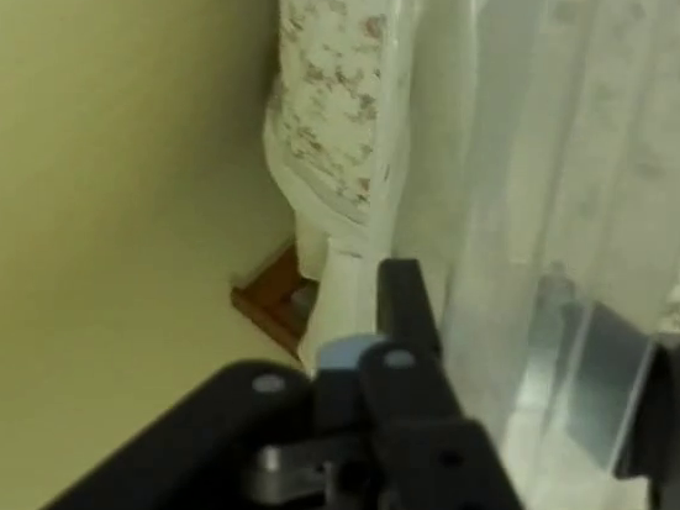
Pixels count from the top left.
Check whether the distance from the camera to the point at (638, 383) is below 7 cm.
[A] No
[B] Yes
A

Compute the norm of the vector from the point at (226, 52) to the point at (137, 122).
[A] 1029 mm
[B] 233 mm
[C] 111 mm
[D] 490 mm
B

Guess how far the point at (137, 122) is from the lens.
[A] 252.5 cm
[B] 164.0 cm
B

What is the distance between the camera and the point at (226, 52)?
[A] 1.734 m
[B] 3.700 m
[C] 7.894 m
A

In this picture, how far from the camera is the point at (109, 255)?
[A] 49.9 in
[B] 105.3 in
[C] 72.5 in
C

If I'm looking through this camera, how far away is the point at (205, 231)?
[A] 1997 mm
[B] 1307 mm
A

